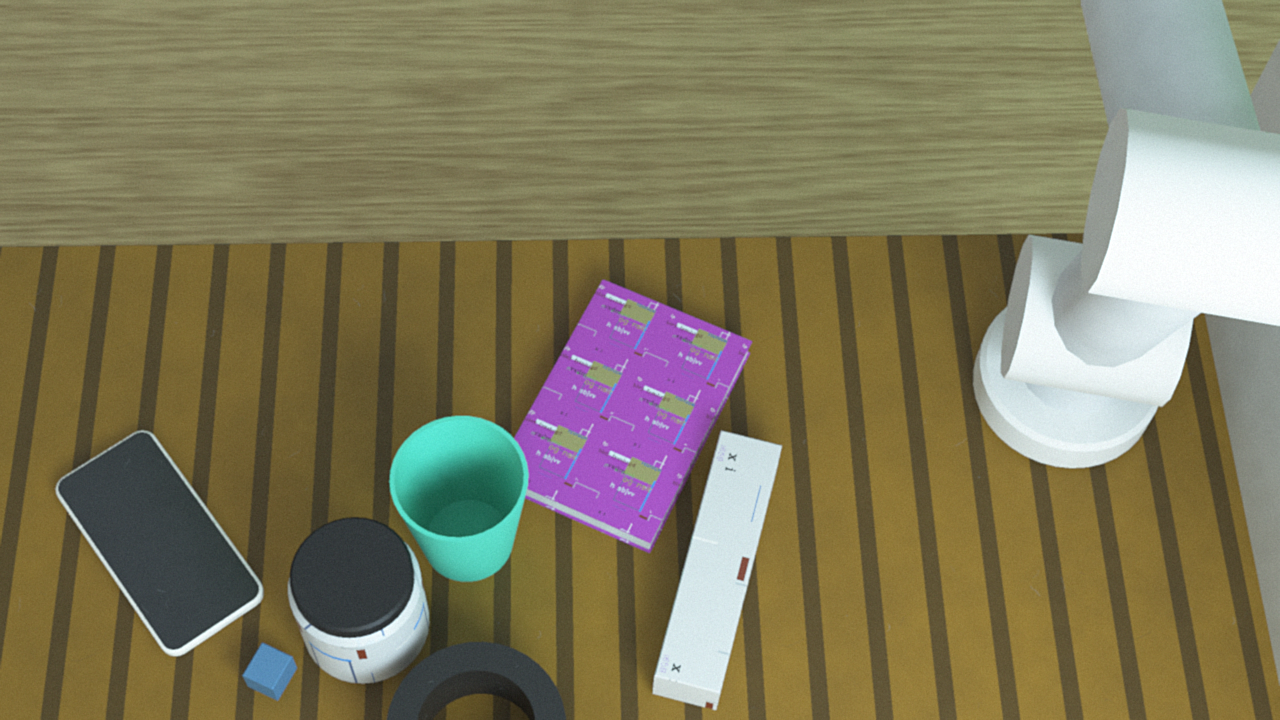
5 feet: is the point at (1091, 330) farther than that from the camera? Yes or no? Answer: no
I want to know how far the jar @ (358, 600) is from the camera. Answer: 3.8 feet
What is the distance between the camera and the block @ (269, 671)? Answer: 4.0 feet
